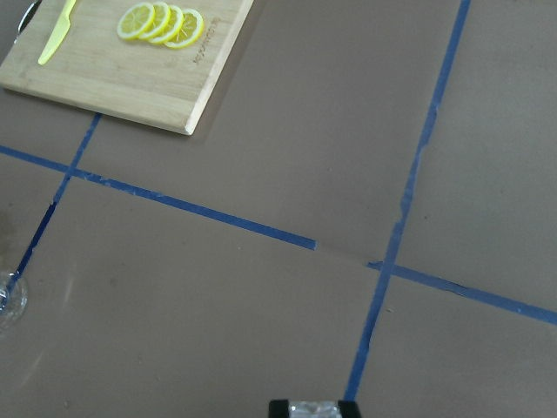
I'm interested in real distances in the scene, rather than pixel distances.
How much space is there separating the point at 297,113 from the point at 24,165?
1.181ft

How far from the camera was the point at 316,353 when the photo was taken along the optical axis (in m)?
0.366

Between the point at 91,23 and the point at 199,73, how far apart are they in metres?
0.201

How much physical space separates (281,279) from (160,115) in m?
0.244

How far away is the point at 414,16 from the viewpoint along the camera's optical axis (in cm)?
46.0

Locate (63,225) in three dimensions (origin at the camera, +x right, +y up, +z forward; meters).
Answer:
(-0.255, -0.021, 0.475)

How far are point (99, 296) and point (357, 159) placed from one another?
1.022 feet

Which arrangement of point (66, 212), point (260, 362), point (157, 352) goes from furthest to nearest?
1. point (66, 212)
2. point (157, 352)
3. point (260, 362)

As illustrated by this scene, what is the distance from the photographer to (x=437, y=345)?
346 mm

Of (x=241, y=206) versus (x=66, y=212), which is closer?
(x=241, y=206)

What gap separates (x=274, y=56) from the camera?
0.486 meters

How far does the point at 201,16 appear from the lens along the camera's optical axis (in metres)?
0.508

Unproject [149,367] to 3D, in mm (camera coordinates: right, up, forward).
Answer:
(-128, -158, 396)

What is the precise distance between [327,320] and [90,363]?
0.247m

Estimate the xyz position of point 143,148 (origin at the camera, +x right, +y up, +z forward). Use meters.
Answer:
(-0.165, 0.071, 0.486)

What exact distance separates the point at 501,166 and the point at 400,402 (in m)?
0.234

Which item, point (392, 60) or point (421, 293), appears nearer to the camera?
point (421, 293)

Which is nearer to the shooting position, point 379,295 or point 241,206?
point 379,295

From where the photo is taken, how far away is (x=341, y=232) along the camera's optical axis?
0.397 meters

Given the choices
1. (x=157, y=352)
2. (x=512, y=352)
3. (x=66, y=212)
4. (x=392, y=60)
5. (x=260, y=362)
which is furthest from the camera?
(x=66, y=212)

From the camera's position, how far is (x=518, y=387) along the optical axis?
32.3 centimetres

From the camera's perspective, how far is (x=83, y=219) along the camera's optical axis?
18.59 inches

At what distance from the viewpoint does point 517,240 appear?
0.358m
